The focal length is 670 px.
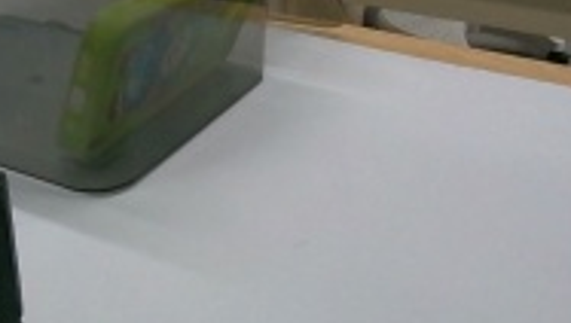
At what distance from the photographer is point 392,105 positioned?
37.4 cm

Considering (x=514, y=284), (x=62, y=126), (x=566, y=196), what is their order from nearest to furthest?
(x=514, y=284)
(x=62, y=126)
(x=566, y=196)

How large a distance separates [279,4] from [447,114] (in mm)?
174

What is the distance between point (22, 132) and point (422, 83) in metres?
0.233

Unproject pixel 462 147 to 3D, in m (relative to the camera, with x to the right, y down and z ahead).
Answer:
(0.088, -0.007, 0.335)

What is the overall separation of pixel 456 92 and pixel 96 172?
0.218 metres

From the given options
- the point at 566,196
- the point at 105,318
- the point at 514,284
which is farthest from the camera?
the point at 566,196

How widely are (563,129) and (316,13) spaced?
0.208 meters

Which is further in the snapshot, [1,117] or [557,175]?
[557,175]

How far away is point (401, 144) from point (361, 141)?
0.065 feet

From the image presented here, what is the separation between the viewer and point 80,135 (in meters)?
0.265

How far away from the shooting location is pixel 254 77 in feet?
1.247

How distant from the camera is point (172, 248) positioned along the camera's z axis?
25.2 cm

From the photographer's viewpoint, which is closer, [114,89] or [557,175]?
[114,89]

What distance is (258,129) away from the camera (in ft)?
1.115

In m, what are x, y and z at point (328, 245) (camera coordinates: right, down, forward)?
(0.016, 0.033, 0.260)

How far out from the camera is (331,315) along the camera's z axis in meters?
0.225

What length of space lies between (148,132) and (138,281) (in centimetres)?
7.8

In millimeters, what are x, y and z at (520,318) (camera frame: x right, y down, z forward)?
(80, 53, 229)

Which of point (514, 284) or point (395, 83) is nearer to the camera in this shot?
point (514, 284)

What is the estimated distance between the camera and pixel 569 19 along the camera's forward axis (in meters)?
1.362

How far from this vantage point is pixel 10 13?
0.249 metres

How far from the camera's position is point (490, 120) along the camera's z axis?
1.186 feet
